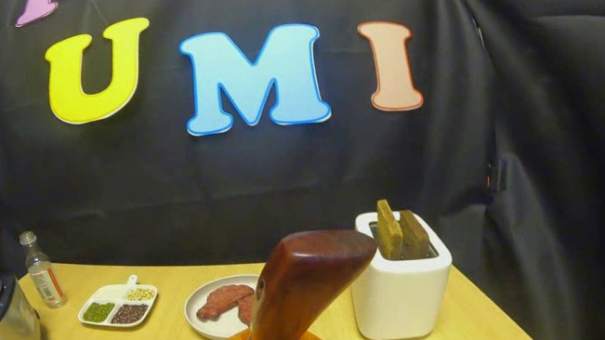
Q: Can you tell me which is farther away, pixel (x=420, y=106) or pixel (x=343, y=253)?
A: pixel (x=420, y=106)
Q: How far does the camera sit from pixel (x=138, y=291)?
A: 50.4 cm
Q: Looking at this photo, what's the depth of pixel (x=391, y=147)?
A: 77.9 cm
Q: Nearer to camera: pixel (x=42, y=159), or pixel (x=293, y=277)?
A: pixel (x=293, y=277)
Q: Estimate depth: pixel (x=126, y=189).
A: 68.7 cm
